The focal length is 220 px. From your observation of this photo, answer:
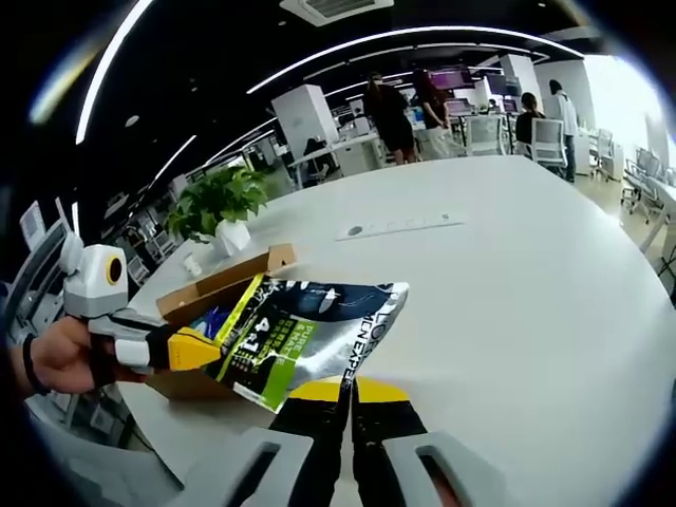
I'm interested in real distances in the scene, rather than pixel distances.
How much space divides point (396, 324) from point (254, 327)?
0.179 metres

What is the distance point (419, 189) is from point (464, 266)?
1.268 ft

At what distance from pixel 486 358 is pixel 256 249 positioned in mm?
657

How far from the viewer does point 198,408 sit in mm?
251

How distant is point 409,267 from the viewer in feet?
1.182

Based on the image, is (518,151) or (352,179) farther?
(518,151)

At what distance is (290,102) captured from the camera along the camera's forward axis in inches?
164.57

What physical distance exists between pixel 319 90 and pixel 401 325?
631.9cm

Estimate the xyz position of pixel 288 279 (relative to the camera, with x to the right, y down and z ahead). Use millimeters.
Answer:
(-121, 14, 455)

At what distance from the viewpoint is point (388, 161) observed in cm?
280.8

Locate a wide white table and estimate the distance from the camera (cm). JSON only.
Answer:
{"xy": [528, 275], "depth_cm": 25.1}

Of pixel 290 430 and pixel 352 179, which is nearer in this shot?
pixel 290 430

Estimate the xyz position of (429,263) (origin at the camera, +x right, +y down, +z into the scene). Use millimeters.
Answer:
(136, -15, 350)

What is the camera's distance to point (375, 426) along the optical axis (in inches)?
2.55

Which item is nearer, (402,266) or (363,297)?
(363,297)

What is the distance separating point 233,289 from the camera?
328 mm

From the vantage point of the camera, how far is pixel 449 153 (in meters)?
2.221

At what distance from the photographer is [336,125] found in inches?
195.95
